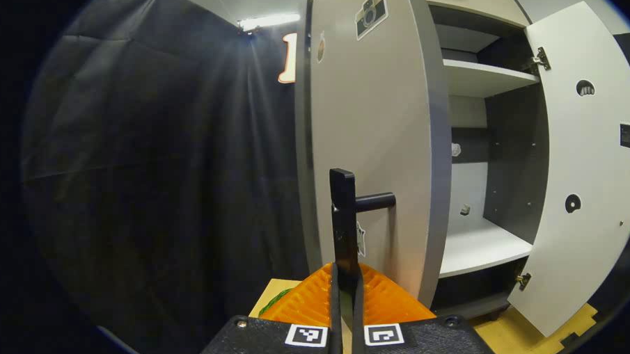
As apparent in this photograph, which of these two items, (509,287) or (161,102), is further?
(161,102)

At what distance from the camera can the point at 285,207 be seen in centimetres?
110.8

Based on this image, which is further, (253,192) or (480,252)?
(253,192)

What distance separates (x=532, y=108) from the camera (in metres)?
0.296

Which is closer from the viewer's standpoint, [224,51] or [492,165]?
[492,165]

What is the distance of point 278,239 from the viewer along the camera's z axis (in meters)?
1.138

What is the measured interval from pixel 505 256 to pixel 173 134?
3.161ft

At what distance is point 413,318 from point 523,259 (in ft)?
1.836

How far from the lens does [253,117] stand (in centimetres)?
104.2

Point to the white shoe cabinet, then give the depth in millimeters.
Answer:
[482,78], 327 millimeters

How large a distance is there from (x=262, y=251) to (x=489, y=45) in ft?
4.484

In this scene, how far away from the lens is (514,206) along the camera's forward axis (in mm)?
402

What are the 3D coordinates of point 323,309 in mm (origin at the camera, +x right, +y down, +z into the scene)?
(1, 70, 87)

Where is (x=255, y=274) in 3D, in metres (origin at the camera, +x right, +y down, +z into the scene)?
(-0.326, 0.577, 1.043)

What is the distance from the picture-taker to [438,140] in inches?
3.64

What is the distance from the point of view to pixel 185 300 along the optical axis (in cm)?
55.8

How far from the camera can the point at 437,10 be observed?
0.274 meters

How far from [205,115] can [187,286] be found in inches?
27.83
